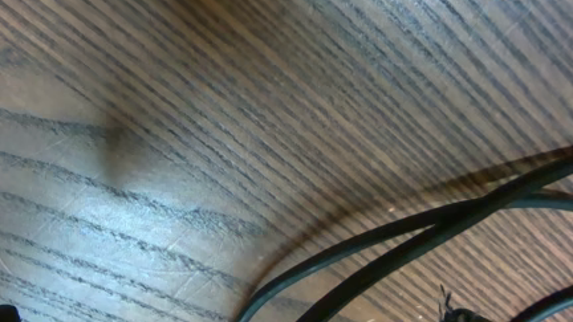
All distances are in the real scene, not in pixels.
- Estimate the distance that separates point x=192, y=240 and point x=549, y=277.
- around 112 mm
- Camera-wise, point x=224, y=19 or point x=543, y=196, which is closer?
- point x=224, y=19
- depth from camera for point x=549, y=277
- around 143 mm
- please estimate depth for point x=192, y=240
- around 127 mm
